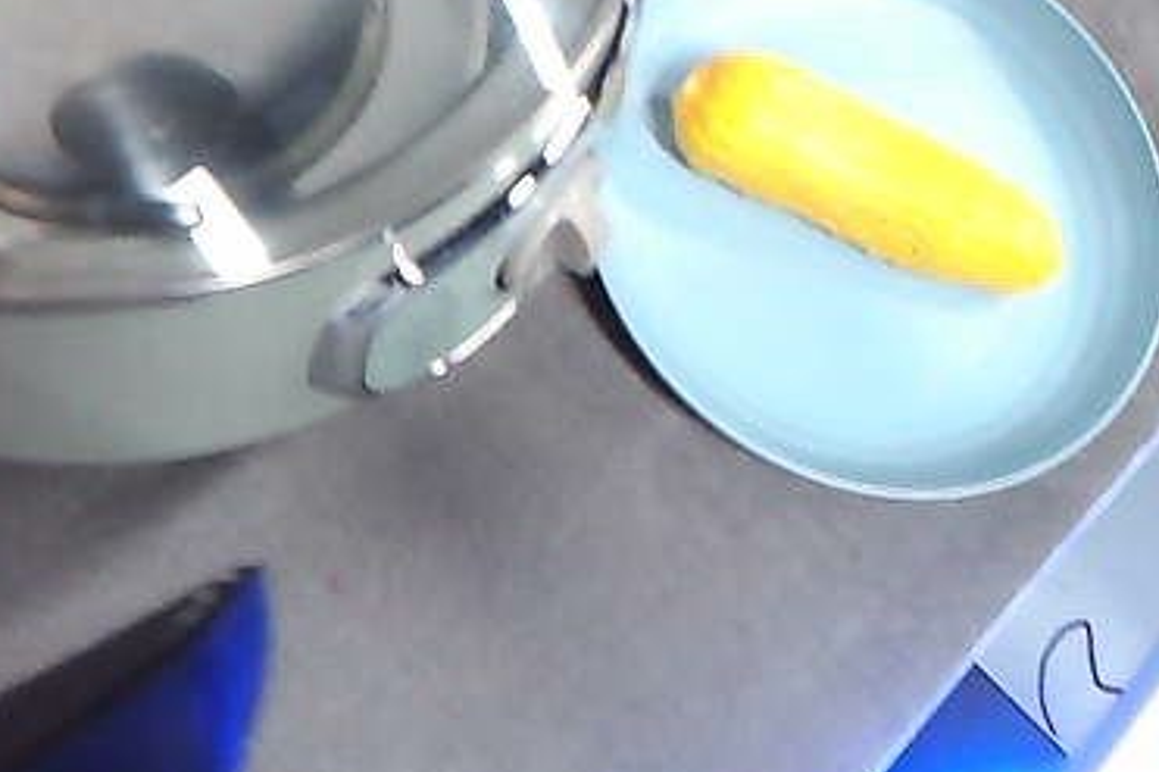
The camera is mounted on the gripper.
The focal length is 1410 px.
<question>To widen the gap between the steamer and the corn, which way in the picture should the steamer be slid, left or right?</question>
<answer>Left</answer>
<question>Does the left half of the photo contain more or less of the steamer than the right half?</question>
<answer>More</answer>
<question>If this photo were placed immediately to the left of another photo, would the corn be closer to the join than to this photo's outer edge?</question>
<answer>Yes</answer>
<question>If a background remover erased everything farther away than the nearer of the corn and the steamer, would the corn survive?</question>
<answer>No</answer>
<question>Which side of the photo is the plate at 776,367 on, right or left?</question>
<answer>Right</answer>
